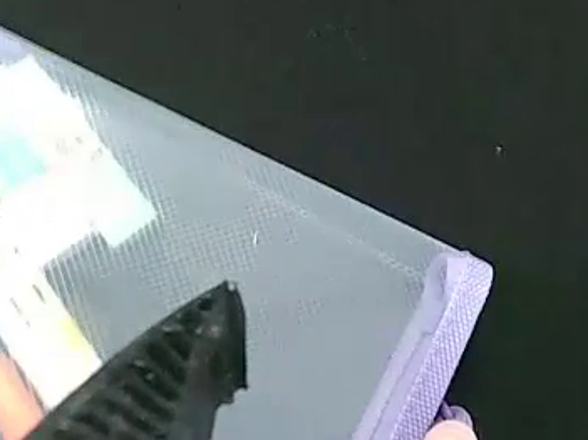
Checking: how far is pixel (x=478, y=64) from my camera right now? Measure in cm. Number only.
29.7
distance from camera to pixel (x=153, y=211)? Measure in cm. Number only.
25.1
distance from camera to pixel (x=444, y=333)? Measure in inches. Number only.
9.6
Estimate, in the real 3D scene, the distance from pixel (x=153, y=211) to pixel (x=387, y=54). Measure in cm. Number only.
11.1
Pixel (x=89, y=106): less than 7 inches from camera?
no
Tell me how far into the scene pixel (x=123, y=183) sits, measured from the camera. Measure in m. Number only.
0.252
